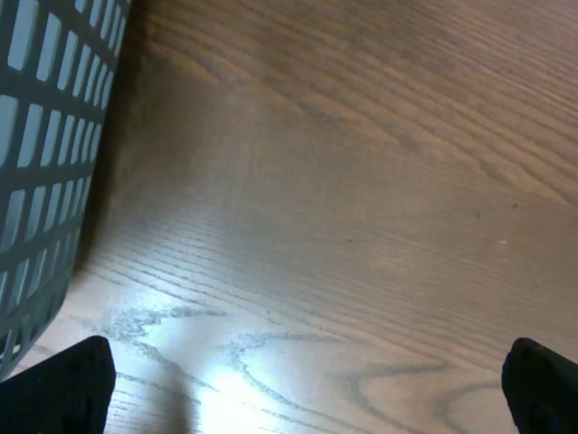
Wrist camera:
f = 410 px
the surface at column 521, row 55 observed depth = 14 inches
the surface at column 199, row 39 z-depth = 13 inches
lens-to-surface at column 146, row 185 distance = 13 inches
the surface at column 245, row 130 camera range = 13 inches
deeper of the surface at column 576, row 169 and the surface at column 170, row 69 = The surface at column 576, row 169
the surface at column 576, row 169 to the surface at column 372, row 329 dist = 10 inches
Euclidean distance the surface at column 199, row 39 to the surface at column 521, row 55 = 11 inches
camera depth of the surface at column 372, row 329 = 15 inches
